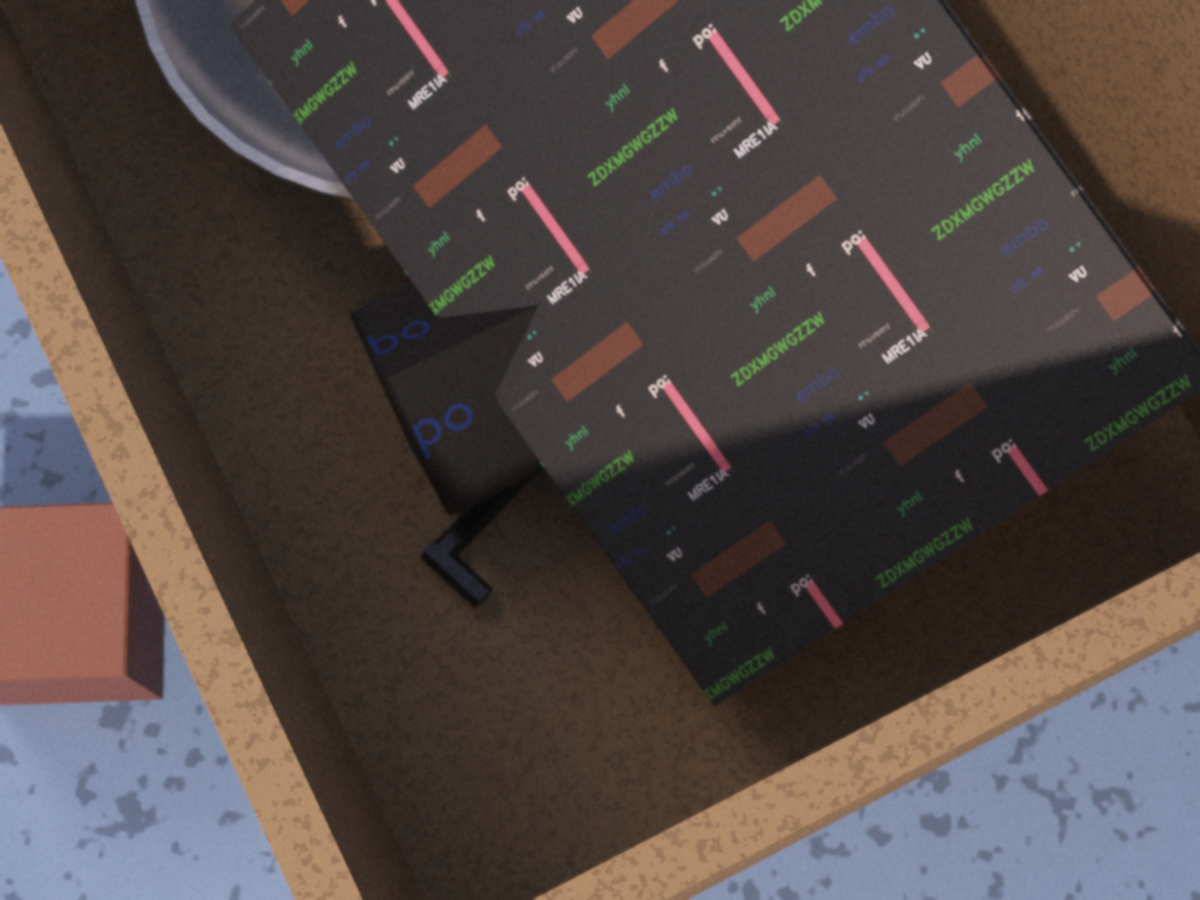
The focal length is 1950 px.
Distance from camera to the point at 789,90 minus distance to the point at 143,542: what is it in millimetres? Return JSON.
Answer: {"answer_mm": 97}
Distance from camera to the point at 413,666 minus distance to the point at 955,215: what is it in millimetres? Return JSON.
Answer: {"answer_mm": 72}
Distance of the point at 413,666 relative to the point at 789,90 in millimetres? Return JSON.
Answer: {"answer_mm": 179}
